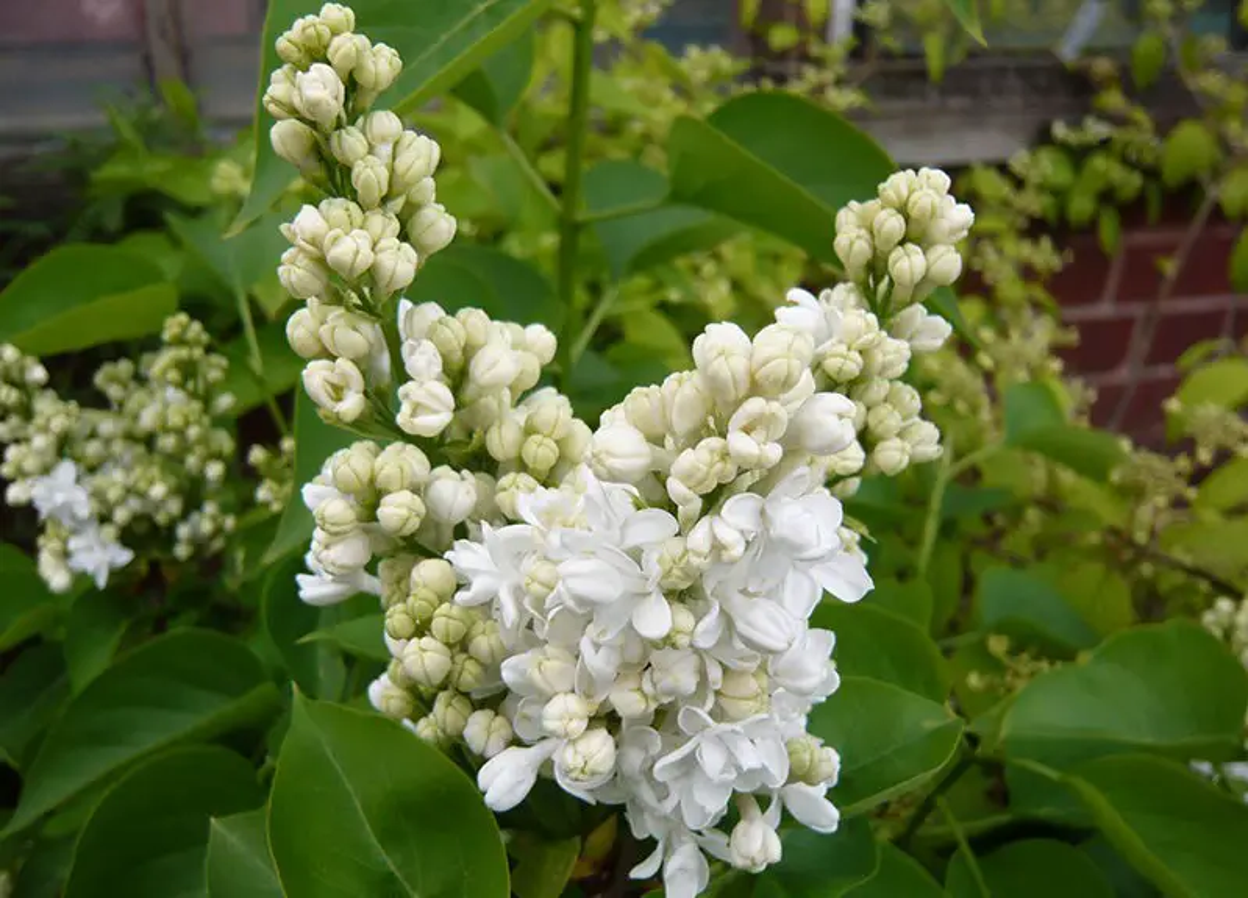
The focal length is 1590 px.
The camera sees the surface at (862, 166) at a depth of 1.1 m.
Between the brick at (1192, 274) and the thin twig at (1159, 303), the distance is 0.3 m.
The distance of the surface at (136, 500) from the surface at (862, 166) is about 0.6 m.
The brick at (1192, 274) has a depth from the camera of 2.6 m.
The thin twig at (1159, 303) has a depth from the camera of 2.4 m.
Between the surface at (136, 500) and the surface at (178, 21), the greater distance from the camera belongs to the surface at (178, 21).
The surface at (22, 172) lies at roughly 1.8 m from the camera.
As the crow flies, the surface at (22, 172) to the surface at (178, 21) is 0.3 m.
